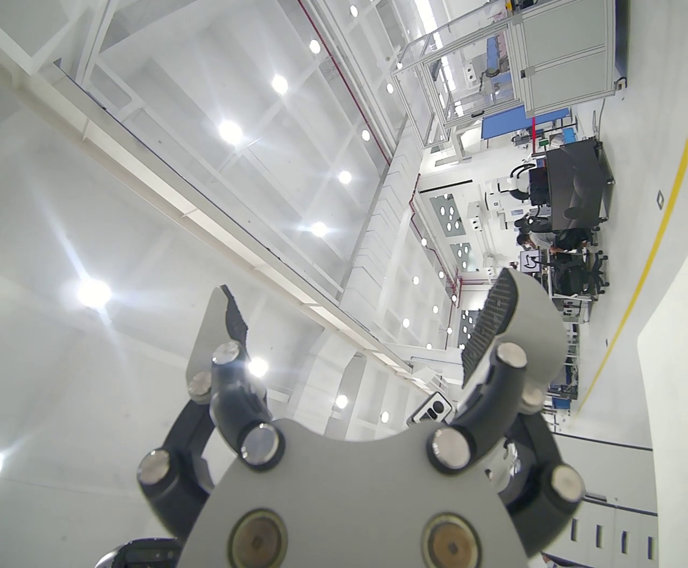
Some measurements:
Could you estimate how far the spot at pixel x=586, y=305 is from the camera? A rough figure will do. around 4.1 m
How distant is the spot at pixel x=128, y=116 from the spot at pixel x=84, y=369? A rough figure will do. around 3.1 m
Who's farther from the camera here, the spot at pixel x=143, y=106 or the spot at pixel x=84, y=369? the spot at pixel x=143, y=106
